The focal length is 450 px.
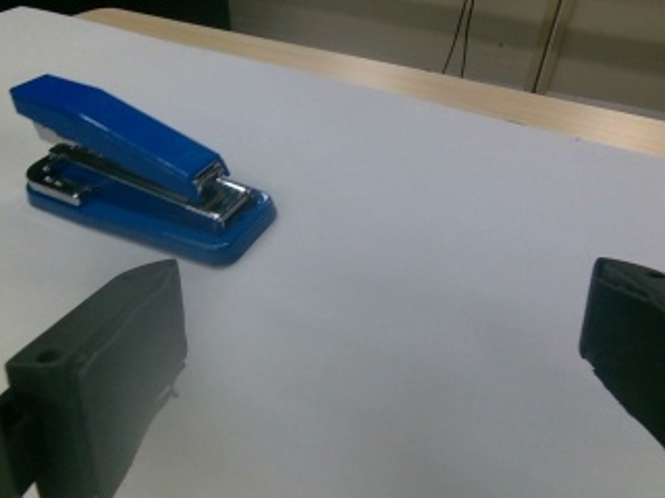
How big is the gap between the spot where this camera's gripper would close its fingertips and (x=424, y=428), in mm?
69

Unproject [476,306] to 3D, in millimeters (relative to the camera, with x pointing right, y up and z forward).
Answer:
(60, -24, 187)

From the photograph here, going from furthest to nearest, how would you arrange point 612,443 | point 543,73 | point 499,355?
point 543,73 > point 499,355 > point 612,443

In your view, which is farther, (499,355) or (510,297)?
(510,297)

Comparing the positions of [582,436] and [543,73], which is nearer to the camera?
[582,436]

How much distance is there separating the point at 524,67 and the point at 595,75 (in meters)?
0.19

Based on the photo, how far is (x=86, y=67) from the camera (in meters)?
0.38

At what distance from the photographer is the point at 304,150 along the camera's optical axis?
0.28 metres

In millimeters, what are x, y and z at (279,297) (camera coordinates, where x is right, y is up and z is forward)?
(-23, -21, 193)

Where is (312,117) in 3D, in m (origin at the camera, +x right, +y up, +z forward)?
(-0.013, 0.090, 0.309)

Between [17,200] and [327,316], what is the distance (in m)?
0.19

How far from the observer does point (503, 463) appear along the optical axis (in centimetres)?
14.1

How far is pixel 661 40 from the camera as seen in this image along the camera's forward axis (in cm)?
109.7

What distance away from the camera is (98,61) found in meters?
0.39

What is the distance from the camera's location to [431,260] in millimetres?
207

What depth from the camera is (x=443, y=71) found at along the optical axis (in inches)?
54.20

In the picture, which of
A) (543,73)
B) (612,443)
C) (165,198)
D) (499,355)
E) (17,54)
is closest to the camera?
(612,443)

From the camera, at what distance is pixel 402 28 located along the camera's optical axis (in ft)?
4.44

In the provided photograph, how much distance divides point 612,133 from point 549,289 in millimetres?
206

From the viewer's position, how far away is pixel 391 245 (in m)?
0.21

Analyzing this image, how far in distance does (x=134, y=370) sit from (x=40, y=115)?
0.20 metres

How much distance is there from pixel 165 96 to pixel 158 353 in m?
0.30

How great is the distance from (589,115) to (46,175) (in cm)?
37.6

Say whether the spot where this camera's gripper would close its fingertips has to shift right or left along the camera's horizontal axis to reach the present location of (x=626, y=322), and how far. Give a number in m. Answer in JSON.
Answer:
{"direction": "right", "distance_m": 0.042}

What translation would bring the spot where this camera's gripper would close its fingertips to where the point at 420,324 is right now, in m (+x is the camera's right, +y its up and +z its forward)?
(0.024, -0.024, 0.069)

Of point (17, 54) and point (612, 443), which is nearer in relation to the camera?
point (612, 443)

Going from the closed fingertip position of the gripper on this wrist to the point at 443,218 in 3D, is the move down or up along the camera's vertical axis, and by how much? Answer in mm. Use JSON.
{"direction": "up", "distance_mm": 22}
